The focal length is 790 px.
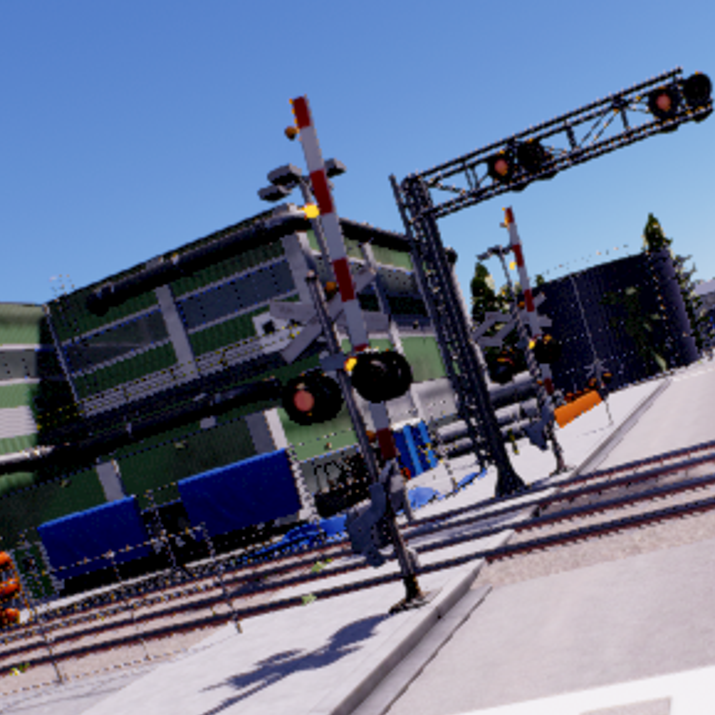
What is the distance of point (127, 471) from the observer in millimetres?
37495

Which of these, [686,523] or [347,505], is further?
[347,505]

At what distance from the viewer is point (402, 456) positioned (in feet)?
136

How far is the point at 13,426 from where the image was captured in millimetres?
44518

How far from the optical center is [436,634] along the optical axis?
10.4 metres

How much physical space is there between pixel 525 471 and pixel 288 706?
58.2ft

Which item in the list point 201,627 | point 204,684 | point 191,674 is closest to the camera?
point 204,684

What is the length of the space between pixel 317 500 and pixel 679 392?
22930 mm

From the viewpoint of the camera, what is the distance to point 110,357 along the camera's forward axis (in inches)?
1887

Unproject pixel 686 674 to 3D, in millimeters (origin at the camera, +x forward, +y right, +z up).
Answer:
(6431, 2941, -2855)

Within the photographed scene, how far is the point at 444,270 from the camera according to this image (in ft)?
70.8

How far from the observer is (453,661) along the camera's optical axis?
9159mm

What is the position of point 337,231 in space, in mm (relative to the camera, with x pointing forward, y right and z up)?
(12060, -188, 1742)

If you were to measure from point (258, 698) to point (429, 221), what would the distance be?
48.2ft

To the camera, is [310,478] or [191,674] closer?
[191,674]

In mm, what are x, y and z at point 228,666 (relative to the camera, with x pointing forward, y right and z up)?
(11851, -1865, -4639)

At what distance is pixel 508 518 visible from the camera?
16.9 meters

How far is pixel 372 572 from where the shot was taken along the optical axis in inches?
622

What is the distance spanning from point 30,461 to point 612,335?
53745 mm

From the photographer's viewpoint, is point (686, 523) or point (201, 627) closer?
point (686, 523)

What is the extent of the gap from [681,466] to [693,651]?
996cm

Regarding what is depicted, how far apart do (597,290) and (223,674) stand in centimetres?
7133

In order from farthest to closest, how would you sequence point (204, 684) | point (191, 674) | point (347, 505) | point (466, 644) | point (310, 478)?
point (310, 478) → point (347, 505) → point (191, 674) → point (204, 684) → point (466, 644)
